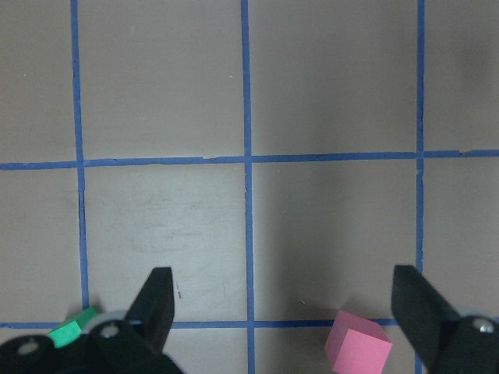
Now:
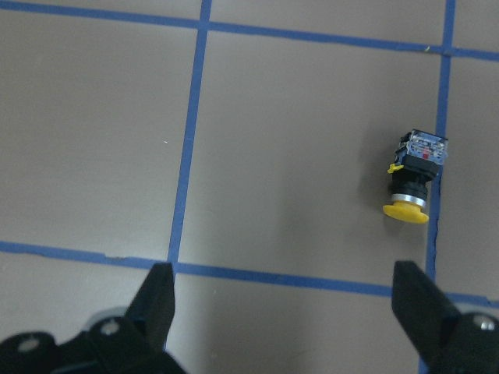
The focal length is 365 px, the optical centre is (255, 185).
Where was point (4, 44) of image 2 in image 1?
[105, 22]
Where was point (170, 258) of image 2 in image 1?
[246, 154]
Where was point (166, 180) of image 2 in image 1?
[235, 102]
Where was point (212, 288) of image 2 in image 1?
[276, 169]
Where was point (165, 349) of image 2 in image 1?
[252, 211]
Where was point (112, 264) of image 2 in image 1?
[209, 163]
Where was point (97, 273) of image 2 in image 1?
[200, 170]
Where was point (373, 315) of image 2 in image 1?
[384, 172]
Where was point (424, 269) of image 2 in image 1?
[416, 138]
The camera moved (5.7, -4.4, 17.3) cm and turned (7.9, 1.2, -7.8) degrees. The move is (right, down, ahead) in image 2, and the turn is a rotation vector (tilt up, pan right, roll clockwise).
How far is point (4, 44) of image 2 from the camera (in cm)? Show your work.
Same point in image 1: (105, 22)
Lens distortion: small
Corrected for the turn = (105, 22) rotated by (-7.9, -1.2, 7.8) degrees = (123, 60)
Parallax in x = 123 - 4 = 119 px
Pixels from centre = 123 - 255 = -132 px
Depth = (focal length * move right - pixels from centre * move ahead) / parallax = (365 * 5.7 - (-132) * 17.3) / 119 = (2080.5 - (-2283.6)) / 119 = 4364.1 / 119 = 36.7 cm
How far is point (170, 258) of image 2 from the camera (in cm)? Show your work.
Same point in image 1: (246, 154)
Lens distortion: small
Corrected for the turn = (246, 154) rotated by (-7.9, -1.2, 7.8) degrees = (239, 203)
Parallax in x = 239 - 170 = 69 px
Pixels from centre = 239 - 255 = -16 px
Depth = (focal length * move right - pixels from centre * move ahead) / parallax = (365 * 5.7 - (-16) * 17.3) / 69 = (2080.5 - (-276.8)) / 69 = 2357.3 / 69 = 34.2 cm
